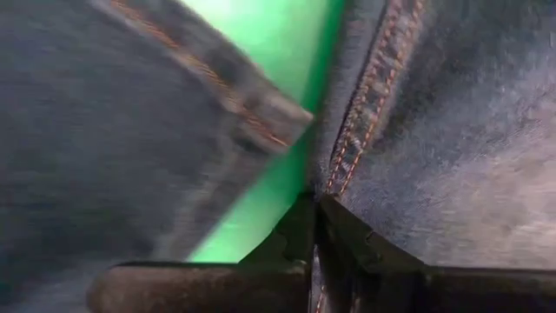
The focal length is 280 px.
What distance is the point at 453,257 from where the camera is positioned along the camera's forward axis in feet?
0.456

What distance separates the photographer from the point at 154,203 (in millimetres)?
105

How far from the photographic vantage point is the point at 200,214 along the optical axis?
10.9cm

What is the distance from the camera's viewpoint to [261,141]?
10.3cm

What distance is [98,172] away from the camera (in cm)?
9.9

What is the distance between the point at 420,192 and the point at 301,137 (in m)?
0.063

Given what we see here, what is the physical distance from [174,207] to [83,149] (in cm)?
3.6

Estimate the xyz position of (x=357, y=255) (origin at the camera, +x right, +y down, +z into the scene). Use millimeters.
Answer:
(17, 21, 61)

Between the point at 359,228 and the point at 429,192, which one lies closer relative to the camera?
the point at 359,228

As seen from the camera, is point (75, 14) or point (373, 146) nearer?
point (75, 14)

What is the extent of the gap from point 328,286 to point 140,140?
7.8 cm

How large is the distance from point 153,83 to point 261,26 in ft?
0.135

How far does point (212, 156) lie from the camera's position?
0.103 metres

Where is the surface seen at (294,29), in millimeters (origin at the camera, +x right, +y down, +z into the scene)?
(5, -46, 99)

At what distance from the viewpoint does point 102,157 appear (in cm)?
9.8

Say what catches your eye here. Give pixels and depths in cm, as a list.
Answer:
- denim (434, 130): 11.8 cm

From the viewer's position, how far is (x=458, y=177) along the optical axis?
12.6cm
